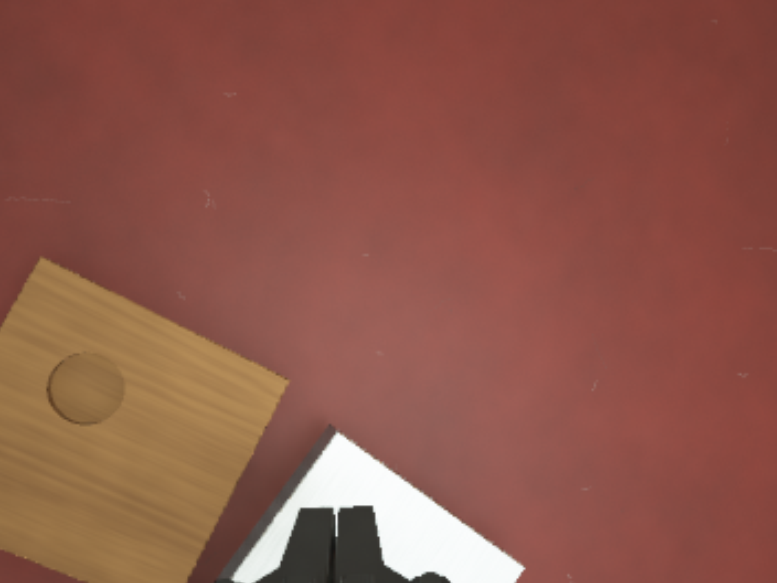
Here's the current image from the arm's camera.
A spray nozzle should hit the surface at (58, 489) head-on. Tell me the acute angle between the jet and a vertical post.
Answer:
0 deg.
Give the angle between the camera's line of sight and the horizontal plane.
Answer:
75 deg.
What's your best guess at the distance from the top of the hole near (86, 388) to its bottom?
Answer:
4 millimeters.
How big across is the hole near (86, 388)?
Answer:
23 millimeters.
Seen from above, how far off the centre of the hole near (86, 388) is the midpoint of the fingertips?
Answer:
82 millimeters.
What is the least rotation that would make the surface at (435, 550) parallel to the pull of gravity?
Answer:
90 deg.
